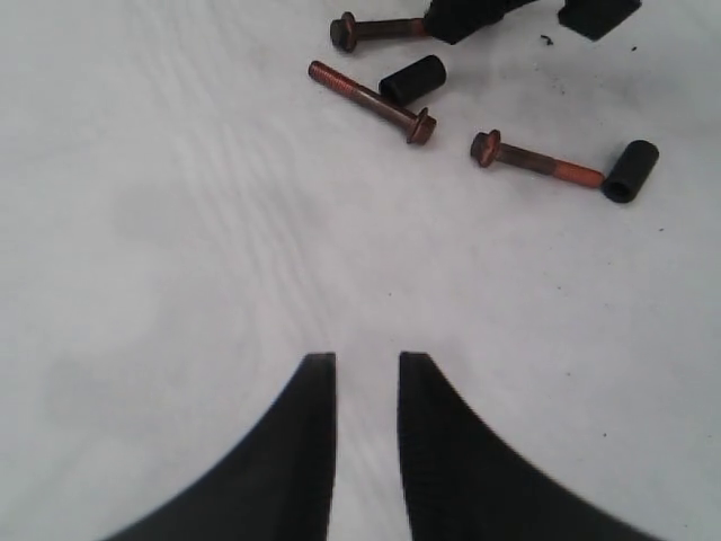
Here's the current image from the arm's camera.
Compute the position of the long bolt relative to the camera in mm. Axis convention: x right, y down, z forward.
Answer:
(6, -74, 286)
